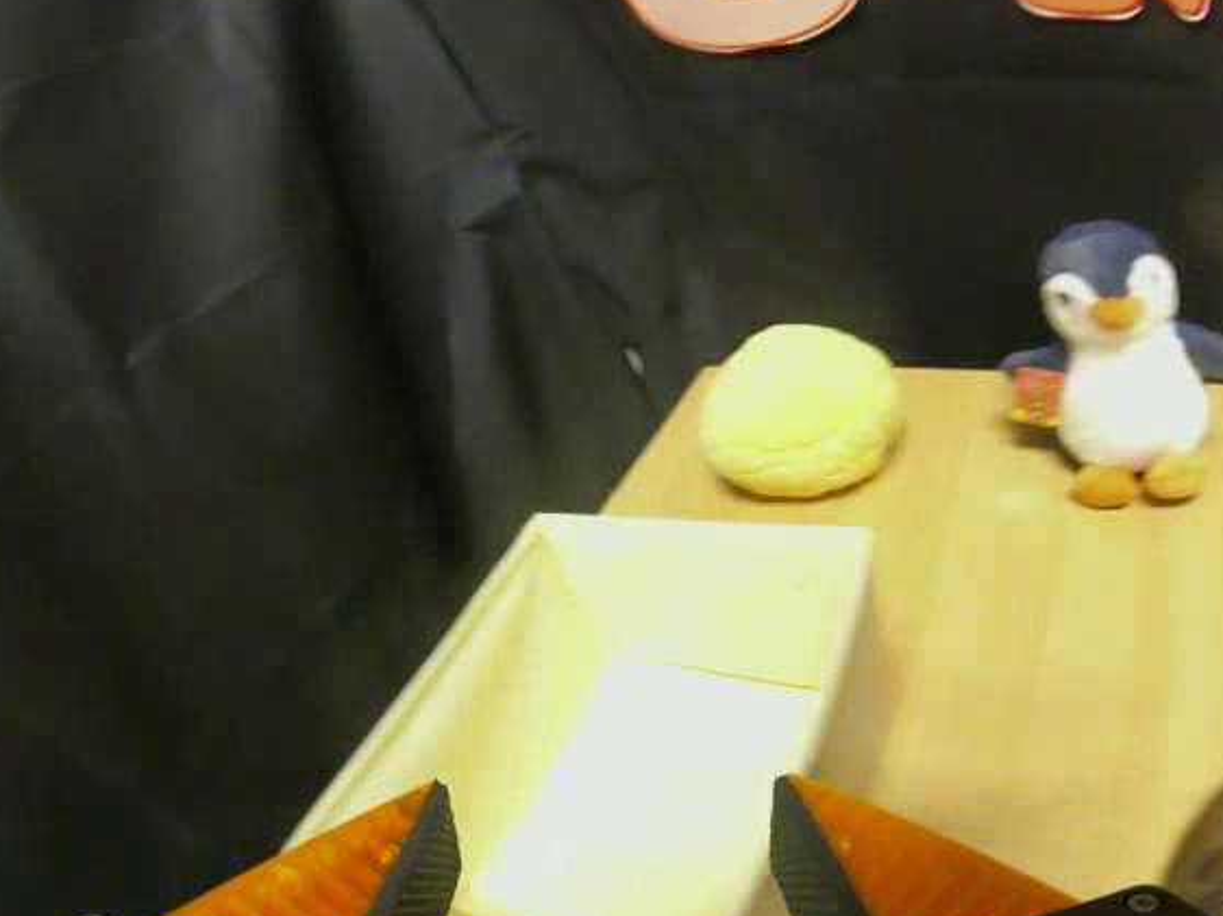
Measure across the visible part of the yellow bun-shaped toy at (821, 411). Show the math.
Actual size ≈ 15.6 cm
Edge pixels: (703, 411), (899, 411)
Size in the image = 899 - 703 = 196 px
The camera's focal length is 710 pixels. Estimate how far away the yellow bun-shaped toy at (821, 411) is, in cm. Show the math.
Depth = focal length × actual size / size in the image = 710 × 15.6 / 196 = 56.5 cm
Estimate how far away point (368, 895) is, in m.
0.097
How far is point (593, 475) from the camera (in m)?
1.065
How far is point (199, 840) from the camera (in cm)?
56.2
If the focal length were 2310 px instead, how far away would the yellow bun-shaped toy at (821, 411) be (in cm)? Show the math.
Depth = focal length × actual size / size in the image = 2310 × 15.6 / 196 = 183.9 cm
